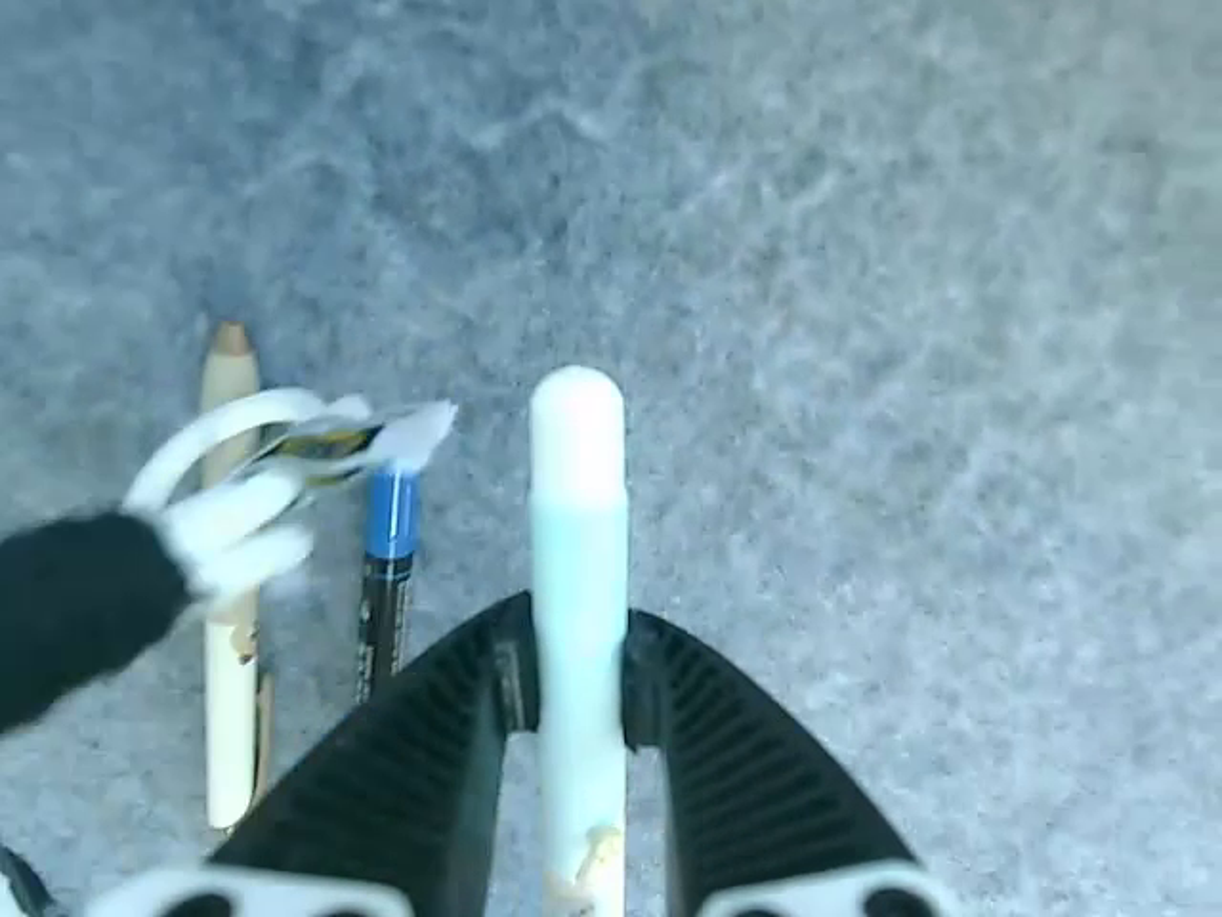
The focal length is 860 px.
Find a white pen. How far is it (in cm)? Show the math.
Pixel: (575, 514)
Endpoints: (535, 640), (623, 640)
Size in pixels = 623 − 535 = 88 px
True size ≈ 1.3 cm
Distance from the camera = focal length × true size ÷ size in pixels = 860 × 1.3 ÷ 88 = 12.7 cm
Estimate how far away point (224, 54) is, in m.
0.149
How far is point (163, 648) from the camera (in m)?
0.208
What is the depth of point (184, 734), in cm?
22.1
